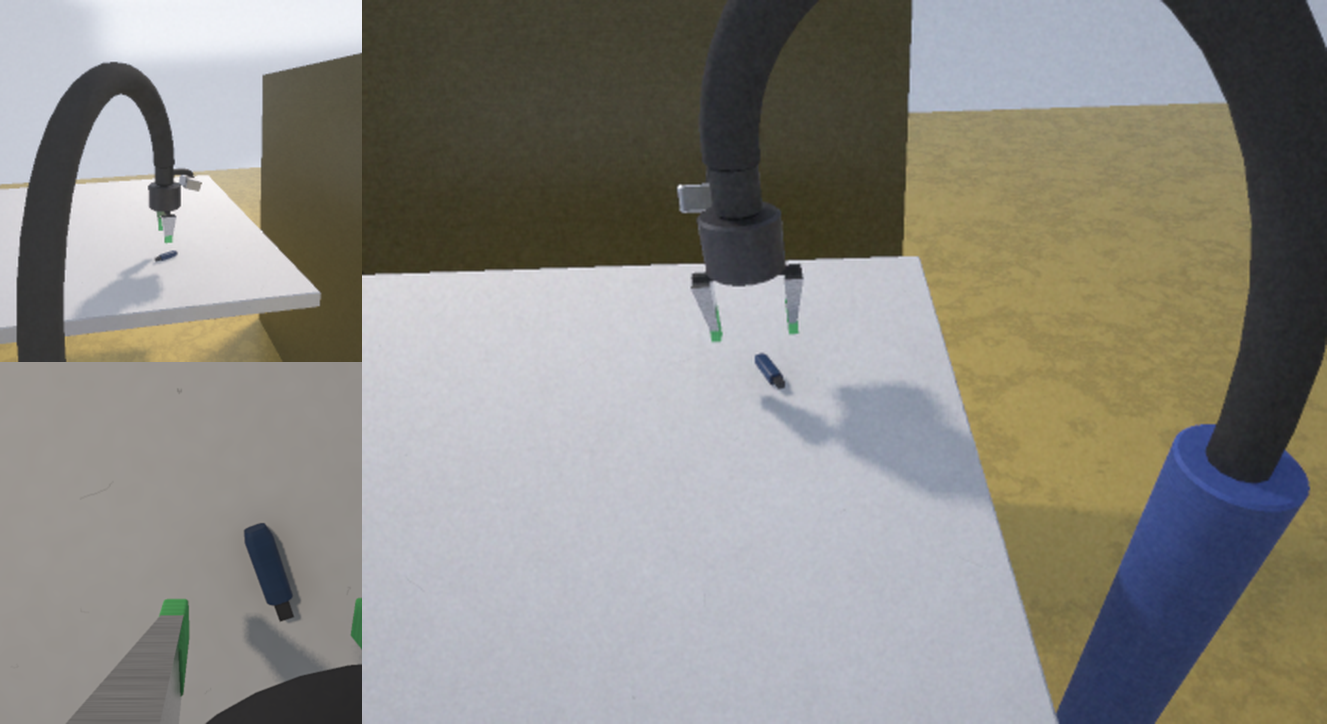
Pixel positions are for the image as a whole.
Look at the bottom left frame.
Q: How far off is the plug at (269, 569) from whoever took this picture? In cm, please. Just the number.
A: 14.0
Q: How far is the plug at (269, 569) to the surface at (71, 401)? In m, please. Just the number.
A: 0.121
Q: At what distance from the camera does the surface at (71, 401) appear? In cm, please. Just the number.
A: 13.7
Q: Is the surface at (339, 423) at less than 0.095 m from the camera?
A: no
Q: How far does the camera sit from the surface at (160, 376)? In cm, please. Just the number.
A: 13.0
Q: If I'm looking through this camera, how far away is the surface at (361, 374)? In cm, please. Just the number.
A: 12.1
